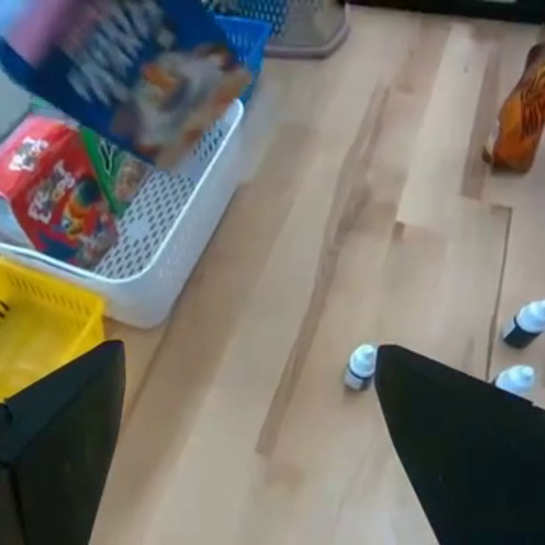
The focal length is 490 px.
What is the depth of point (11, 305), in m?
0.396
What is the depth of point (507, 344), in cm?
34.4
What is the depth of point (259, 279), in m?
0.397
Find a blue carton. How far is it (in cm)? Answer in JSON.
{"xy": [130, 62], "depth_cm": 21.6}
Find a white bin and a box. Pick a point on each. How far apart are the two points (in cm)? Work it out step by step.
White bin: pixel (200, 191), depth ~ 35.1 cm
Box: pixel (37, 189), depth ~ 32.2 cm
Gap across the image ~ 10.7 cm
Depth gap = 35.1 - 32.2 = 2.9 cm
Distance = sqrt(gap across the image**2 + depth gap**2) = sqrt(10.7**2 + 2.9**2) = 11.1 cm
